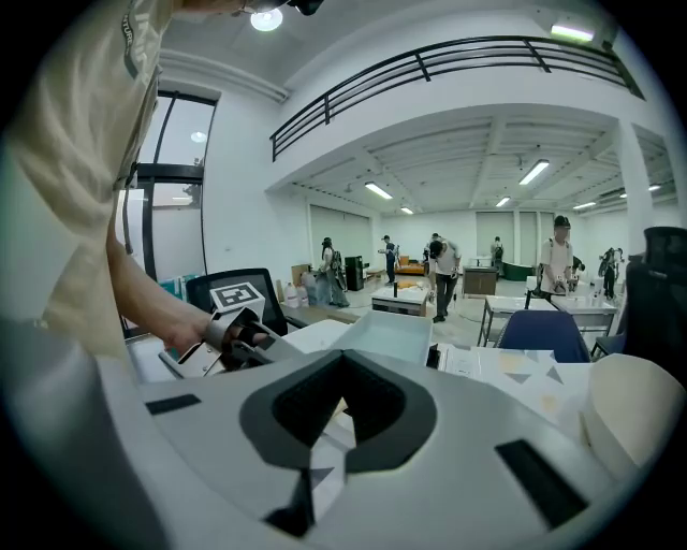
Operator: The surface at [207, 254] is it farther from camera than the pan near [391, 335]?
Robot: yes
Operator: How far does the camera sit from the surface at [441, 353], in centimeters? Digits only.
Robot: 29.8
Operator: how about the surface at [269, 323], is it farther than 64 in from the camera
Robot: no
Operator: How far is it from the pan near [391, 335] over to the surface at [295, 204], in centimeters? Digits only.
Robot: 376.0
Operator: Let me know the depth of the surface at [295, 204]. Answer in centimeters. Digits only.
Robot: 349.0
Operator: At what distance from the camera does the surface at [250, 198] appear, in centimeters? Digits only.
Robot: 271.0
